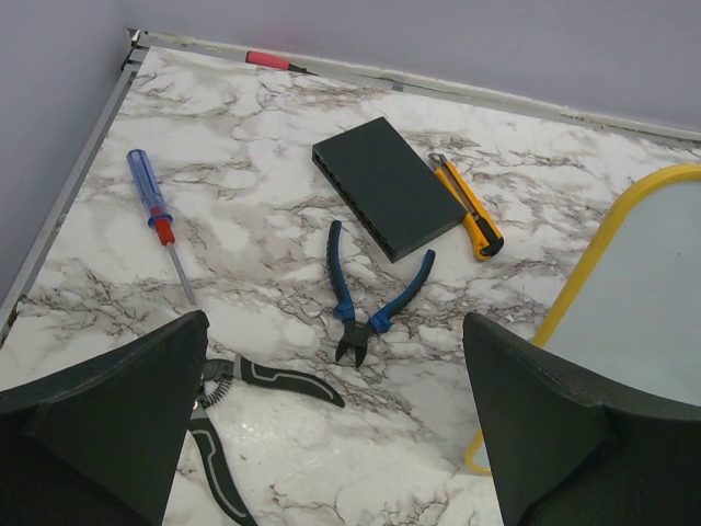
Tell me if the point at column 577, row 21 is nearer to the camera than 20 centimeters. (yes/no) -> No.
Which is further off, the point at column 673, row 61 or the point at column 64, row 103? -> The point at column 673, row 61.
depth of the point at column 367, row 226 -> About 46.0 centimeters.
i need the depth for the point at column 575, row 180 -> About 54.5 centimeters.
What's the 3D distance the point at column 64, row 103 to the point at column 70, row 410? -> About 51.3 centimeters.
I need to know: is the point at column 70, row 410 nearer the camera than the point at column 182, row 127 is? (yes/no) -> Yes.
